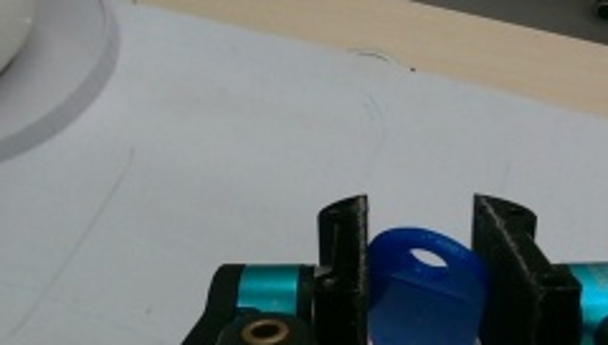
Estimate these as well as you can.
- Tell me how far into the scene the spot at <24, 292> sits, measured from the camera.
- 11.3 inches
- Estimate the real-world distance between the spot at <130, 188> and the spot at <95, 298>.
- 2.5 inches
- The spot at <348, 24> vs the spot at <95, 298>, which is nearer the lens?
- the spot at <95, 298>
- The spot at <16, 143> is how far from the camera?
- 13.1 inches
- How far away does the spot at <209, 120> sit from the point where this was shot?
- 13.2 inches
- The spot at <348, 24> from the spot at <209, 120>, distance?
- 5.1 inches
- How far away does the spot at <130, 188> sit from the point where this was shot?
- 12.4 inches
